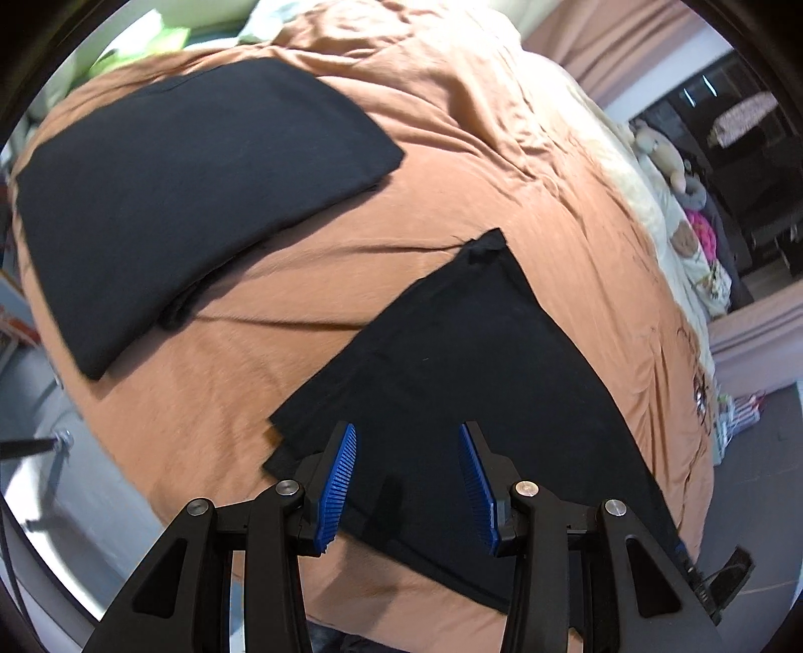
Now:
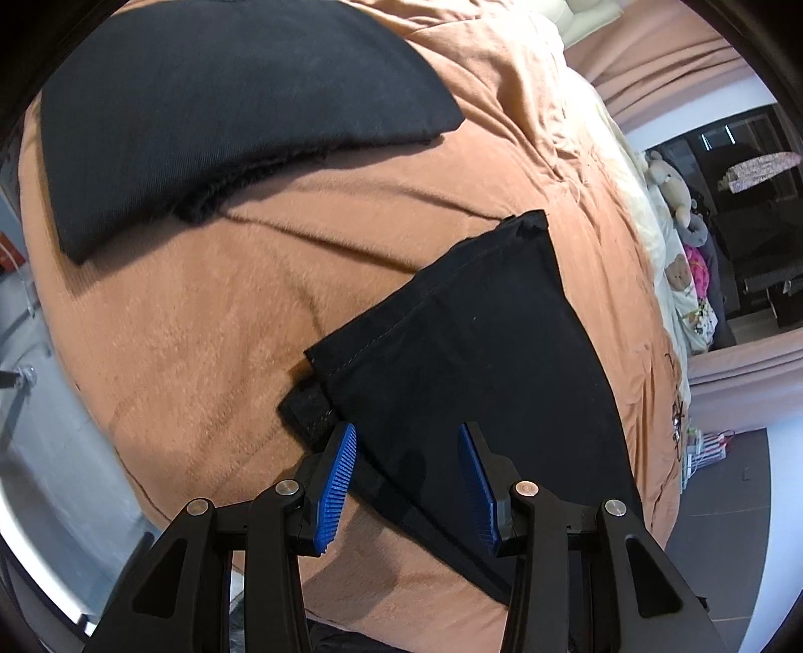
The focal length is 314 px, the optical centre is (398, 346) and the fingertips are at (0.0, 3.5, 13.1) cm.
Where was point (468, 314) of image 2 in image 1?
[418, 357]
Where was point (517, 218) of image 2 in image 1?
[473, 242]
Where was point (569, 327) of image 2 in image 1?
[547, 336]
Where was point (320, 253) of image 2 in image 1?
[276, 333]
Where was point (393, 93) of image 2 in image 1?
[325, 153]
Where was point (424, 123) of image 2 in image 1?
[361, 175]
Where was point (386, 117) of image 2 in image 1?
[319, 184]
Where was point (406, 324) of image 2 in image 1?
[348, 383]
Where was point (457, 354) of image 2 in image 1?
[411, 396]
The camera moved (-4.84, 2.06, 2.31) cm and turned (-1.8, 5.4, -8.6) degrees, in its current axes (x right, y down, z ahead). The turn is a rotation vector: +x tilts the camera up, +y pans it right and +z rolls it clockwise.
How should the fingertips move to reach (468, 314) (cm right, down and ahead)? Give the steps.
Match in image 1: (418, 357)
Lens distortion: small
Without the rotation = (418, 357) rotated by (1.8, -5.4, 8.6) degrees = (387, 348)
Disparity in x = 387 - 468 = -81 px
Pixels from centre = 387 - 398 = -11 px
Depth = (focal length × move right - pixels from centre × move ahead) / disparity = (314 × (-4.84) - (-11) × 2.31) / (-81) = (-1519.76 - (-25.41)) / (-81) = -1494.35 / (-81) = 18.4 cm
Right of the camera = (x - centre x) × depth / focal length = (468 - 398) × 18.4 / 314 = 4.1 cm
Down from the camera = (y - centre y) × depth / focal length = (314 - 346) × 18.4 / 314 = -1.9 cm
From the fingertips = (right, down, depth) - fingertips = (4.1, -1.9, 18.4) - (0.0, 3.5, 13.1) = (4.1, -5.4, 5.3) cm
Between the fingers? no
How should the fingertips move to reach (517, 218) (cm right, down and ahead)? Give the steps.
Match in image 1: (473, 242)
Lens distortion: too large to triangulate
Estimated depth ≈ 22.2 cm
Right of the camera ≈ 9.5 cm
Down from the camera ≈ -10.2 cm
From the fingertips = (right, down, depth) - fingertips = (9.5, -10.2, 22.2) - (0.0, 3.5, 13.1) = (9.5, -13.7, 9.1) cm
Between the fingers? no
